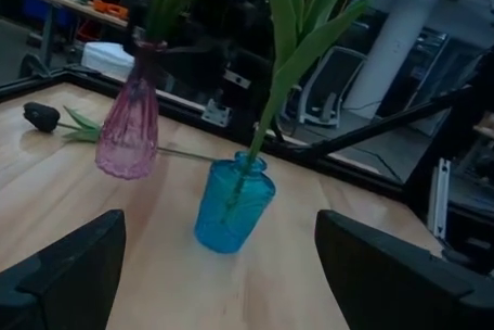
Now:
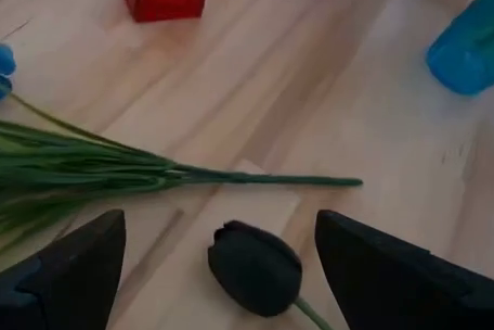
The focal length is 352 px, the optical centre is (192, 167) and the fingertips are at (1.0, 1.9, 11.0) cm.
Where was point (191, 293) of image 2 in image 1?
out of view
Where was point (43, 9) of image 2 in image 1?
out of view
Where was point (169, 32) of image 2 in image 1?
out of view
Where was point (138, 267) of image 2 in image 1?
out of view
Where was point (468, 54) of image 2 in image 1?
[220, 225]
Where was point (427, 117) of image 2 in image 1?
[205, 278]
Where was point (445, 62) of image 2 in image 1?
[207, 233]
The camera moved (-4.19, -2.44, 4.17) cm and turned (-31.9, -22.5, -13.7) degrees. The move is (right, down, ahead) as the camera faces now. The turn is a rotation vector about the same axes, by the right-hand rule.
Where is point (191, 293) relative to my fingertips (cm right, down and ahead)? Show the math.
Match in image 1: out of view, so can't triangulate
Estimated depth ≈ 17.2 cm
Right of the camera = (x - centre x) × depth / focal length = (191 - 192) × 17.2 / 352 = 0.0 cm
Down from the camera = (y - centre y) × depth / focal length = (293 - 167) × 17.2 / 352 = 6.2 cm
Offset = (right, down, depth) - fingertips = (0.0, 6.2, 17.2) - (1.0, 1.9, 11.0) = (-1.0, 4.3, 6.2) cm
Is that point where the fingertips would close? no
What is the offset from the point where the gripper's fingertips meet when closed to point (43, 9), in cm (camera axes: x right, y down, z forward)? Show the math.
Match in image 1: out of view, so can't triangulate
Estimated depth ≈ 22.8 cm
Right of the camera ≈ -9.8 cm
Down from the camera ≈ -10.3 cm
Offset = (right, down, depth) - fingertips = (-9.8, -10.3, 22.8) - (1.0, 1.9, 11.0) = (-10.8, -12.2, 11.8) cm
Is that point where the fingertips would close? no
